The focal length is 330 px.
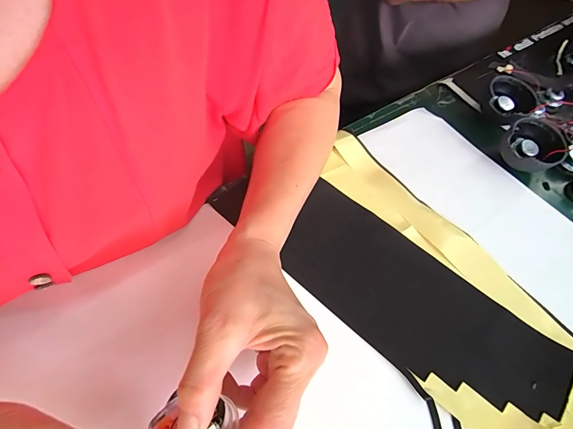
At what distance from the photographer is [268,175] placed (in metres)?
0.27

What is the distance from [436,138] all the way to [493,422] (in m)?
0.31

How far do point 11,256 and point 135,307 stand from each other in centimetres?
10.1

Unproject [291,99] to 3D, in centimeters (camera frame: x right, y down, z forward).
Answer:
(0.4, -10.9, 32.1)

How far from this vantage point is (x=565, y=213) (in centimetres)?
36.1

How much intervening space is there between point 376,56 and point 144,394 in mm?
663

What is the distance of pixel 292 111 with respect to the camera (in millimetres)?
315

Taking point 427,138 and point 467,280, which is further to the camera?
point 427,138

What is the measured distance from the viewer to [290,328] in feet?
0.58

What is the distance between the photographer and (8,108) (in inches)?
5.87

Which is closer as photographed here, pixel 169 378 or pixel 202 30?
pixel 202 30

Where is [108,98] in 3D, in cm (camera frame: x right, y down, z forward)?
(-9.3, -6.0, 17.1)

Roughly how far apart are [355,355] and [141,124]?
22.5 cm

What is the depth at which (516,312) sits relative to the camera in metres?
0.28

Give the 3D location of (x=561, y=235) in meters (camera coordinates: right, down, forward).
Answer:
(0.297, 0.025, 0.363)

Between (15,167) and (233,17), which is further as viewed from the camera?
(233,17)

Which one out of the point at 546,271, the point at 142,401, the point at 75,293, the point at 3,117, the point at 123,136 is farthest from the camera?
the point at 546,271

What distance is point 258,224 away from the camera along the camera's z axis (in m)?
0.23

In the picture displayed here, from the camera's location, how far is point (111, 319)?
0.26 meters

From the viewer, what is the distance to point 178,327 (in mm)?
262

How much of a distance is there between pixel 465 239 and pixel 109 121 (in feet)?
1.00

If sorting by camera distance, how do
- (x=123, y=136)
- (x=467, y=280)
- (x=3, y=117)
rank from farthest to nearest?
(x=467, y=280), (x=123, y=136), (x=3, y=117)
